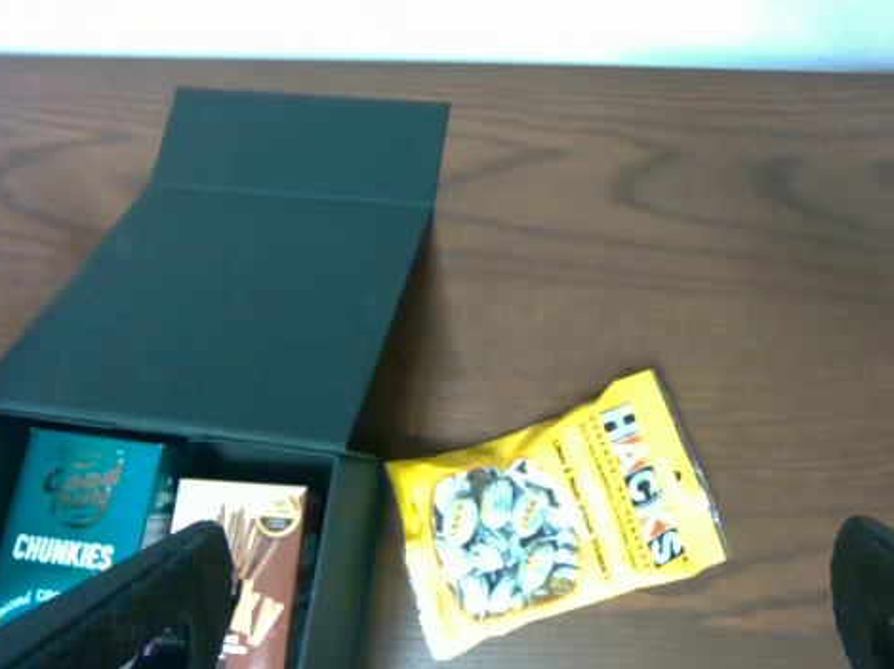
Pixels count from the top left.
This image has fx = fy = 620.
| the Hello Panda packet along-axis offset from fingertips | 19.4 centimetres |
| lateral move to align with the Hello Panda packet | 1.9 centimetres right |
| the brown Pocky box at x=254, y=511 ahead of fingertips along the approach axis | 19.7 centimetres |
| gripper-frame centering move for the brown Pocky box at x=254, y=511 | 14.9 centimetres left and 15.7 centimetres down |
